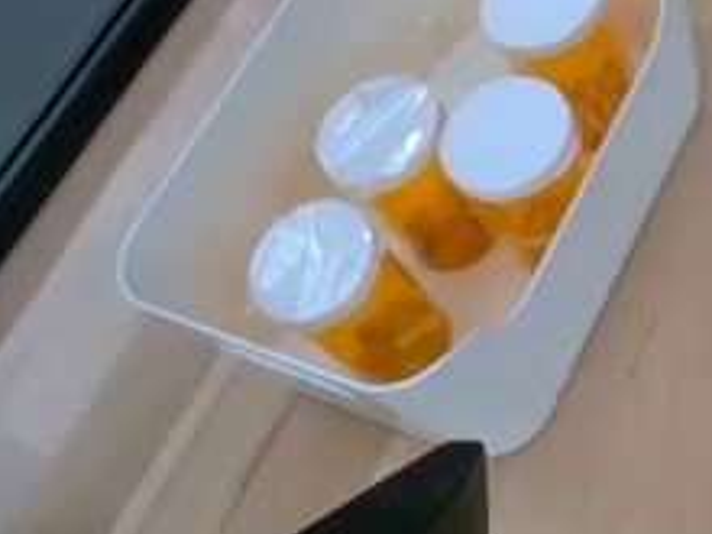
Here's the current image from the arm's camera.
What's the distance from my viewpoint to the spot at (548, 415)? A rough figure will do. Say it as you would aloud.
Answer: three hundred sixty-five millimetres
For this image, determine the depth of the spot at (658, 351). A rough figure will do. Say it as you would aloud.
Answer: three hundred sixty millimetres
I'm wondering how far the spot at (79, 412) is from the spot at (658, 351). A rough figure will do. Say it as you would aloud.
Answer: two hundred fifty millimetres
